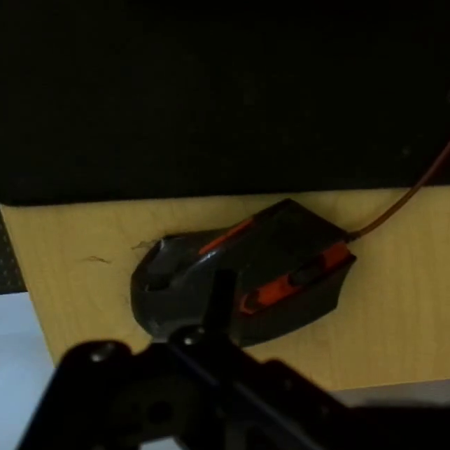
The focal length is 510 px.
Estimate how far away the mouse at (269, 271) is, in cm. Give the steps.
Real size ≈ 11.4 cm
Endpoints: (134, 313), (348, 248)
Apparent size = √((348 - 134)² + (313 - 248)²) = 224 px
Depth = focal length · real size / apparent size = 510 · 11.4 / 224 = 26.0 cm
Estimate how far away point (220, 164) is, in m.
0.249
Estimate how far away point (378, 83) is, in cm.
23.6
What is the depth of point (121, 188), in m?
0.251
